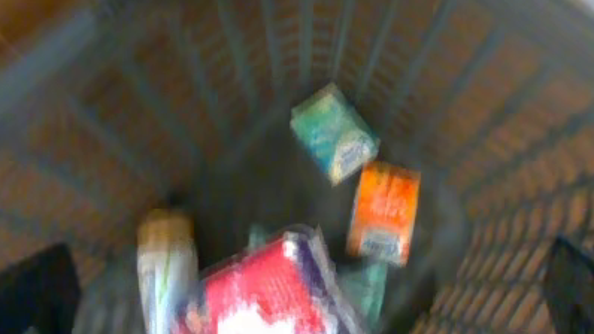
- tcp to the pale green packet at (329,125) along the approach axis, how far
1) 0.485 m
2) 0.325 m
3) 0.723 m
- 2
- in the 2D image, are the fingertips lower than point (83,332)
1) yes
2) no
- 2
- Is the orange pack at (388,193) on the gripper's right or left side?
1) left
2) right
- 2
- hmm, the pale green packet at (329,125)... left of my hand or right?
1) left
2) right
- 2
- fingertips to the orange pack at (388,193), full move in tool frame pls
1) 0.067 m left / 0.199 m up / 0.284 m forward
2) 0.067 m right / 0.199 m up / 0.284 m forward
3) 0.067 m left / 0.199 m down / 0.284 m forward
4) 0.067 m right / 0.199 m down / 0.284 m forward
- 4
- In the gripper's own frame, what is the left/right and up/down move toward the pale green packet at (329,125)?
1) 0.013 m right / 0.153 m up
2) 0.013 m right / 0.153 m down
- 2
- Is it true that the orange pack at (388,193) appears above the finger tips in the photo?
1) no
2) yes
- 2
